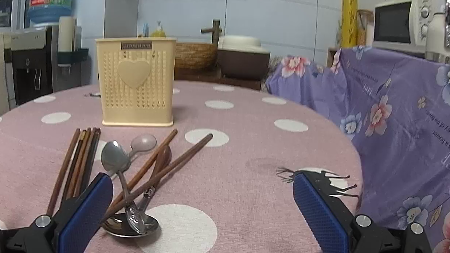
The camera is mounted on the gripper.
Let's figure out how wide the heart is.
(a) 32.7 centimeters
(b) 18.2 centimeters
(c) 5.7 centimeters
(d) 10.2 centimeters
c
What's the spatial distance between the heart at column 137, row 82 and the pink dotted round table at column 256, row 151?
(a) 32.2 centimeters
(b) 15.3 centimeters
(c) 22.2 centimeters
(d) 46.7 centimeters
c
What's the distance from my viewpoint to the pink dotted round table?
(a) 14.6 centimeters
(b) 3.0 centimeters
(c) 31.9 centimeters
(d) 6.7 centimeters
c
